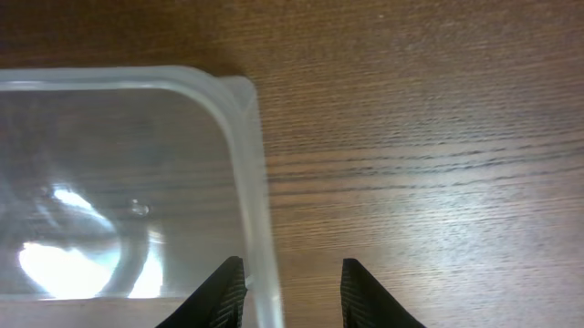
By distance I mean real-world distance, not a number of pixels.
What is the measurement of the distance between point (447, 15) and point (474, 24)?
1.5cm

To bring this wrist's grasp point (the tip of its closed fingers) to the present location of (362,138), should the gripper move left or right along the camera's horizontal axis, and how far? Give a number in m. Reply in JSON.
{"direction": "right", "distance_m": 0.044}

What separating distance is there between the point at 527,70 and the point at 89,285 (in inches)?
12.83

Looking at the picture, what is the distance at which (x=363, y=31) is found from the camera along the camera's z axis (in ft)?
0.51

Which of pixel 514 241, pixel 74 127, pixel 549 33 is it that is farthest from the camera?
pixel 514 241

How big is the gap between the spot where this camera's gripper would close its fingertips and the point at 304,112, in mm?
100

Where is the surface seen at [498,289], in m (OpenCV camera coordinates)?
(0.155, 0.093, 0.217)

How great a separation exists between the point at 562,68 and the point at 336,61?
0.12 metres

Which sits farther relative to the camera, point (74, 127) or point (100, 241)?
point (100, 241)

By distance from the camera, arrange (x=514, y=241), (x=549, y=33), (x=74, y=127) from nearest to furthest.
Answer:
1. (x=549, y=33)
2. (x=74, y=127)
3. (x=514, y=241)

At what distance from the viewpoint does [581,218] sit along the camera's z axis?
0.19 m

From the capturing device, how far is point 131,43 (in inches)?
6.28

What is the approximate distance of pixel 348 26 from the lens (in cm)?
15.4

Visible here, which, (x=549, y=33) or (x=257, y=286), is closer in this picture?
(x=549, y=33)

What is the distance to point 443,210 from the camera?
19.3 cm

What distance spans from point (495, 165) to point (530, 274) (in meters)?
0.10

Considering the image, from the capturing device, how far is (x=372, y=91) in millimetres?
166

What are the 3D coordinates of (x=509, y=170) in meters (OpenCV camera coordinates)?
(0.136, 0.005, 0.181)

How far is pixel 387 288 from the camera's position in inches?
8.63

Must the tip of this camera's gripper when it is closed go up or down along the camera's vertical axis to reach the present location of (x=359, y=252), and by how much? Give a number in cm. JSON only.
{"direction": "down", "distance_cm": 2.8}

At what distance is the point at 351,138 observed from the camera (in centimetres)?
17.6

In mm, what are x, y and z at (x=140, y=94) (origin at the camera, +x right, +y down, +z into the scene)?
(-86, -40, 170)

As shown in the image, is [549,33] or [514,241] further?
[514,241]

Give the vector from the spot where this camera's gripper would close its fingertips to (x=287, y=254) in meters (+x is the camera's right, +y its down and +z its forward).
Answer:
(-0.001, 0.030, 0.115)

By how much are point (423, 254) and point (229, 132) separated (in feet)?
0.52

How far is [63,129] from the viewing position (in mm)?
180

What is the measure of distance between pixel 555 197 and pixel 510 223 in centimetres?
3.0
